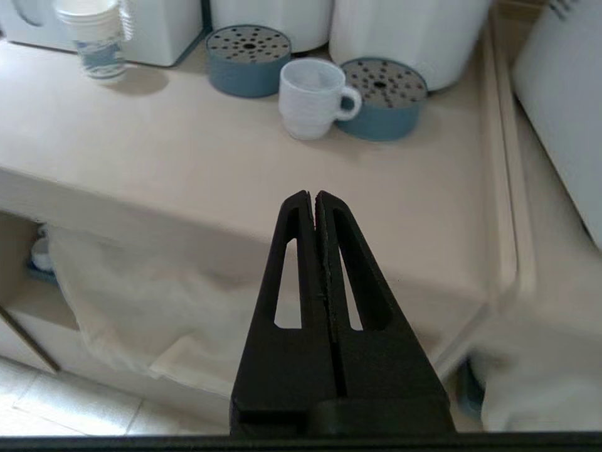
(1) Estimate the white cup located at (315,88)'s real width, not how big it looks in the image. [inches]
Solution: Roughly 3.4 inches.
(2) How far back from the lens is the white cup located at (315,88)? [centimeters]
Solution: About 50.0 centimeters.
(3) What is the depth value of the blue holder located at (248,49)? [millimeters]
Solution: Roughly 558 millimeters.
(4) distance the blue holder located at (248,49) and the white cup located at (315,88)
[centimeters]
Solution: Somewhere around 12.7 centimeters.
